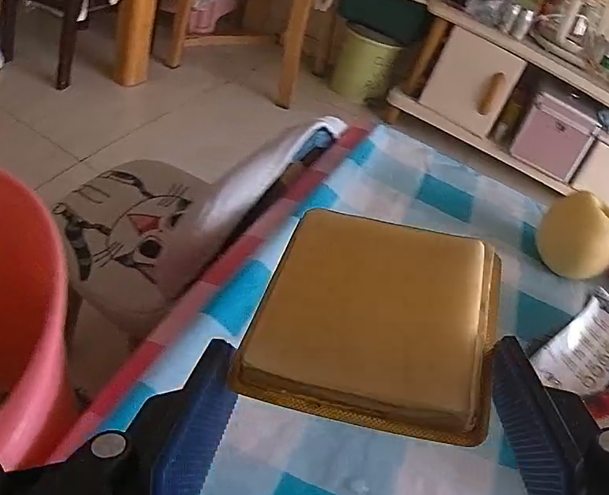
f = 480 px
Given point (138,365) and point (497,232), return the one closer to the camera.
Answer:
point (138,365)
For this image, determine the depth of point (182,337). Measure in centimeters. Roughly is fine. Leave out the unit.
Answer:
25
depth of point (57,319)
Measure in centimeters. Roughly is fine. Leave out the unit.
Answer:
19
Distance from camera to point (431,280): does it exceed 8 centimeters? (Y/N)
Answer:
Y
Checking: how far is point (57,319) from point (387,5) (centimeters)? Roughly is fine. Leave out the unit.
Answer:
148
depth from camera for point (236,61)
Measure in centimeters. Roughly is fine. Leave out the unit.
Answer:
161
